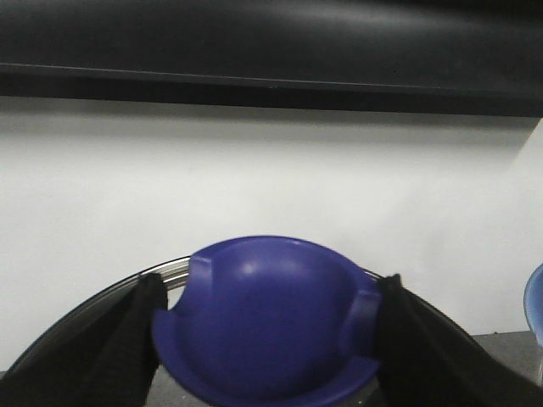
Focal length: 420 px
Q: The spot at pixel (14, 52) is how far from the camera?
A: Roughly 28.7 centimeters.
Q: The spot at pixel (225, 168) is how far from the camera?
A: Roughly 40.4 centimeters.
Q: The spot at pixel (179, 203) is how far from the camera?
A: Roughly 40.8 centimeters.
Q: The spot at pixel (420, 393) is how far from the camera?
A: Roughly 8.3 centimeters.
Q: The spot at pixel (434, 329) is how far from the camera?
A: Roughly 8.6 centimeters.
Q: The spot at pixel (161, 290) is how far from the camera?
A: Roughly 10.4 centimeters.
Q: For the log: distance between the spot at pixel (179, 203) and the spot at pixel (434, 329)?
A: Roughly 34.6 centimeters.
